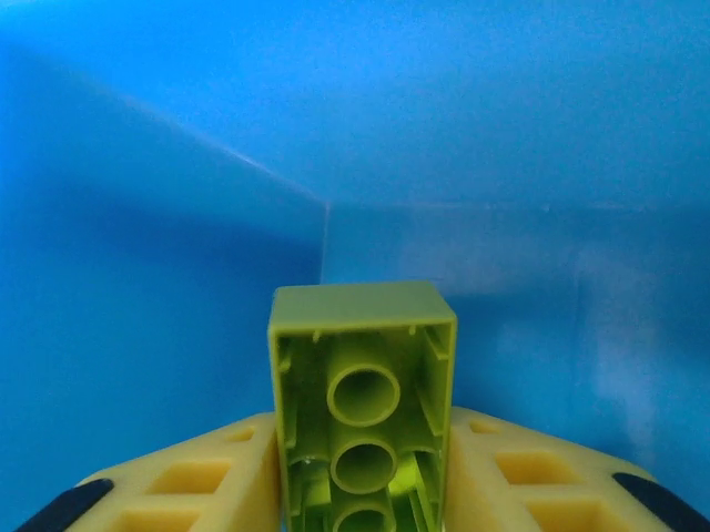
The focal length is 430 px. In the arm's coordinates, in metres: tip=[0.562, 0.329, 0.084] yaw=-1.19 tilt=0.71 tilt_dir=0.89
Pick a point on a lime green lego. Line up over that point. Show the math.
Lime green lego: at (363, 351)
Spot straight below the gripper: (361, 430)
Error right in the image: about 0.007 m
Error up in the image: about 0.017 m
Image right, in the arm's axes = (cos(yaw), sin(yaw)) = (cos(-1.19), sin(-1.19)) = (0.372, -0.928)
Image up, in the arm's axes = (-sin(yaw), cos(yaw)) = (0.928, 0.372)
Move = error right * image right + error up * image up = 0.007 * (0.372, -0.928) + 0.017 * (0.928, 0.372) = (0.018, 0.000) m
Target = tip + move = (0.562, 0.329) + (0.018, 0.000) = (0.580, 0.329) m
Length of the move = sqrt(0.018^2 + 0.000^2) = 0.018 m
Lined up before the move (within 0.02 m)? 0.018 < 0.02, so yes
